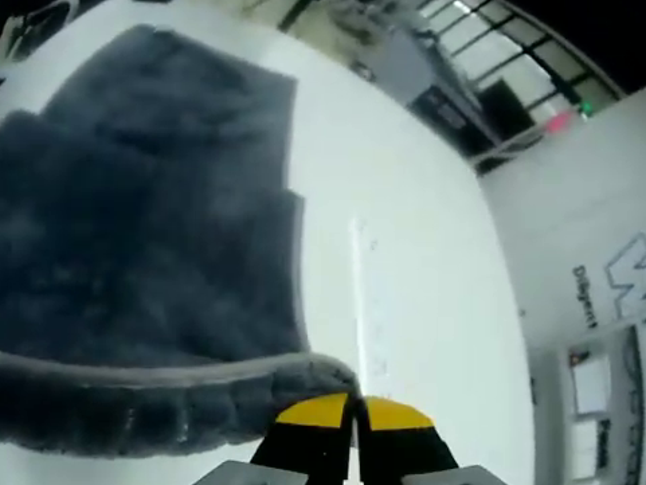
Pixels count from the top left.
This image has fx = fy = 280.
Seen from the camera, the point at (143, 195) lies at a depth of 22 cm.
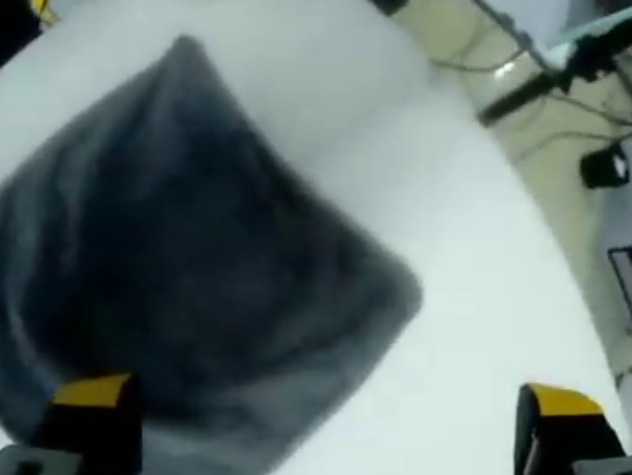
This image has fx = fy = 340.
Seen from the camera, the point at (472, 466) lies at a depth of 30 cm.
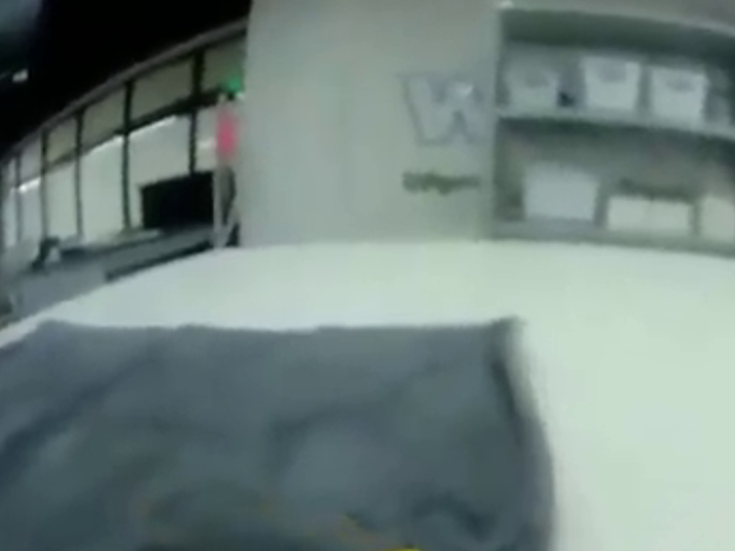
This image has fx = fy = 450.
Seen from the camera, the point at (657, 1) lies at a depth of 203 cm.
